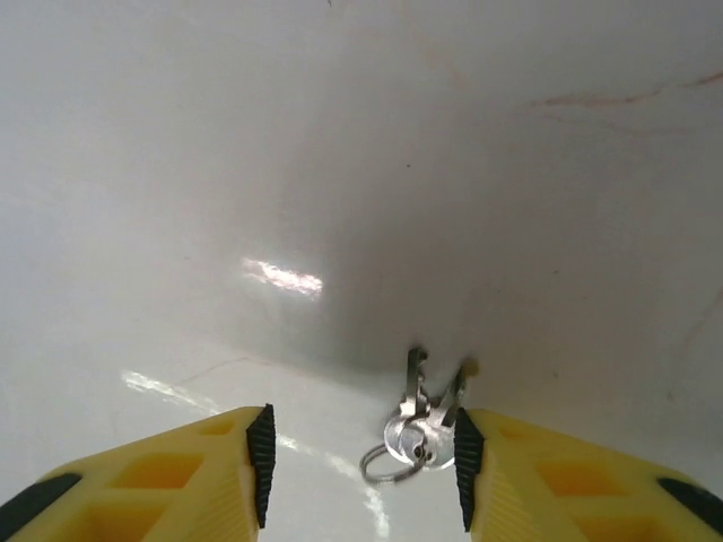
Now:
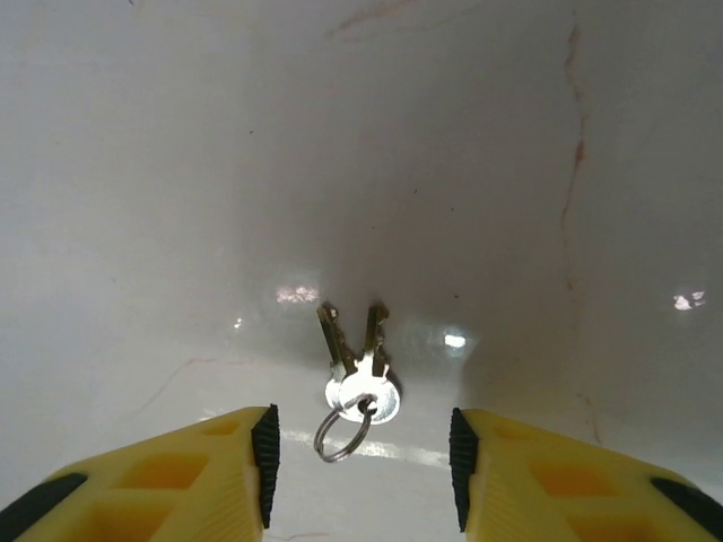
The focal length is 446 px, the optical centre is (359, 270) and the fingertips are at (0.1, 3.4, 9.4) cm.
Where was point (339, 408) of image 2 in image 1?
[394, 446]
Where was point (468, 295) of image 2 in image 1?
[566, 375]
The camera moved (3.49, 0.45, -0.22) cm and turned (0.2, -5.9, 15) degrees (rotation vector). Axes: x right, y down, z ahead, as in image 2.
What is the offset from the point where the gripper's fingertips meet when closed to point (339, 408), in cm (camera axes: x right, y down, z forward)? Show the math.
In image 1: (394, 446)
Lens distortion: small
Corrected for the turn = (394, 446) rotated by (-0.2, 5.9, -15) degrees = (486, 430)
Parallax in x = 486 - 339 = 147 px
Pixels from centre = 486 - 359 = 127 px
Depth = (focal length · move right - pixels from centre · move ahead) / parallax = (446 · 3.49 - 127 · (-0.22)) / 147 = (1556.54 - (-27.94)) / 147 = 1584.48 / 147 = 10.8 cm
Right of the camera = (x - centre x) · depth / focal length = (339 - 359) · 10.8 / 446 = -0.5 cm
Down from the camera = (y - centre y) · depth / focal length = (408 - 270) · 10.8 / 446 = 3.3 cm
From the fingertips = (right, down, depth) - fingertips = (-0.5, 3.3, 10.8) - (0.1, 3.4, 9.4) = (-0.6, -0.1, 1.4) cm
If I closed now, would that point be between the fingertips? maybe
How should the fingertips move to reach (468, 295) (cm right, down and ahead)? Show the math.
In image 1: (566, 375)
Lens distortion: small
Corrected for the turn = (566, 375) rotated by (-0.2, 5.9, -15) degrees = (647, 316)
Parallax in x = 647 - 468 = 179 px
Pixels from centre = 647 - 359 = 288 px
Depth = (focal length · move right - pixels from centre · move ahead) / parallax = (446 · 3.49 - 288 · (-0.22)) / 179 = (1556.54 - (-63.36)) / 179 = 1619.9 / 179 = 9.0 cm
Right of the camera = (x - centre x) · depth / focal length = (468 - 359) · 9.0 / 446 = 2.2 cm
Down from the camera = (y - centre y) · depth / focal length = (295 - 270) · 9.0 / 446 = 0.5 cm
From the fingertips = (right, down, depth) - fingertips = (2.2, 0.5, 9.0) - (0.1, 3.4, 9.4) = (2.1, -2.9, -0.4) cm
If I closed now, would that point be between the fingertips? no
